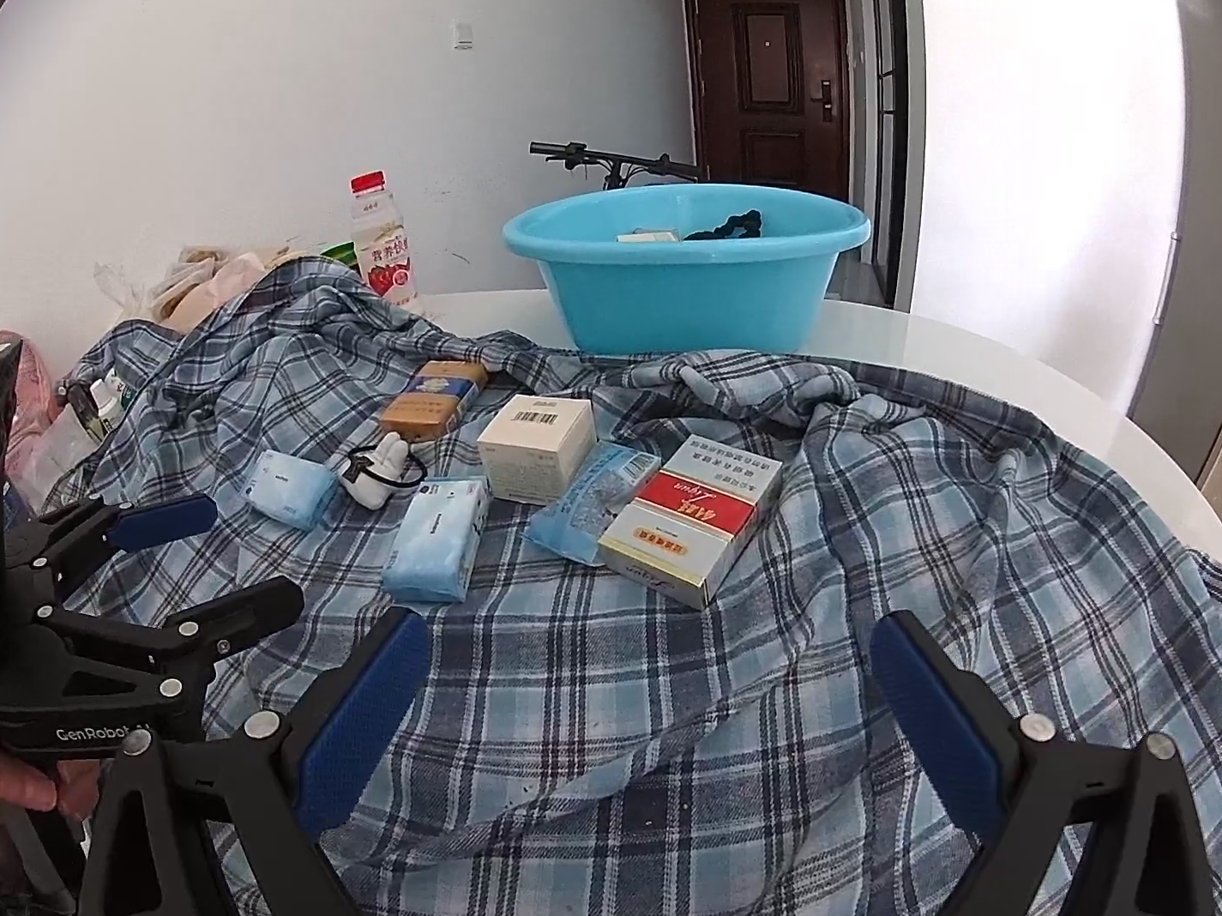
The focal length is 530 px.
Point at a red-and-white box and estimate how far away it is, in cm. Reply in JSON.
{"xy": [679, 537], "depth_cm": 23.6}
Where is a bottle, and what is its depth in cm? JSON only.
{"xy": [379, 231], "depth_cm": 49.6}
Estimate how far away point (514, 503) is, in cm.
30.1
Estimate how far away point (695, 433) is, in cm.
30.7
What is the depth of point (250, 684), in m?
0.180
